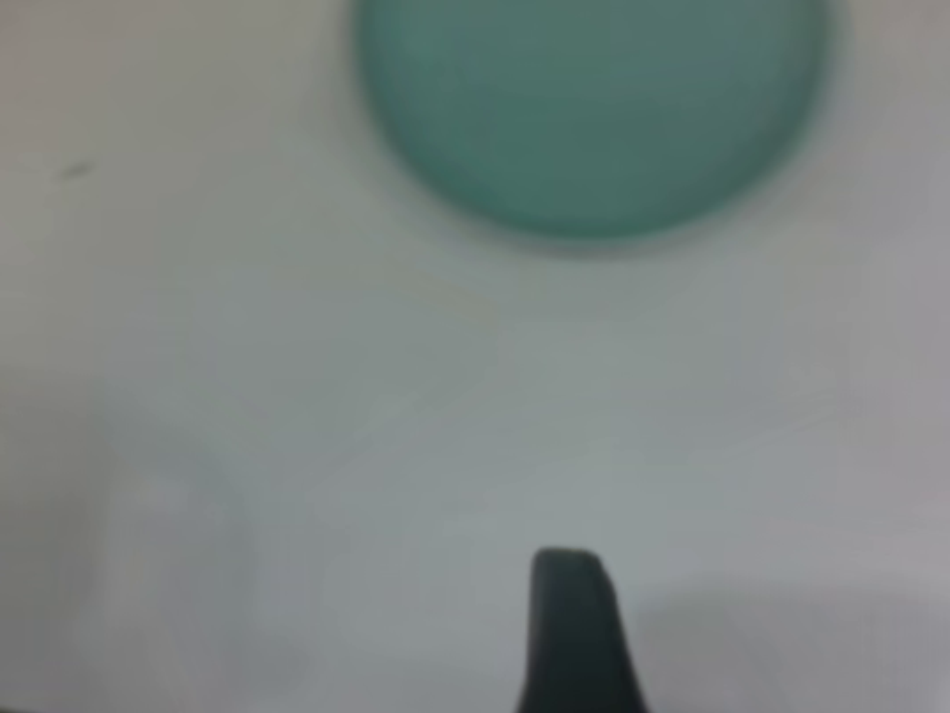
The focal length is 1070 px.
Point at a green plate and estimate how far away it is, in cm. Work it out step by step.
Location: (579, 80)
Opposite edges: (365, 82), (819, 82)
Size in the image = 819 - 365 = 454 px
Physical size: about 18.9 cm
Distance = focal length * physical size / size in the image = 1070 * 18.9 / 454 = 44.5 cm
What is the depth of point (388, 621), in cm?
43.3
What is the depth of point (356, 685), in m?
0.430
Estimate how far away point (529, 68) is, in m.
0.471
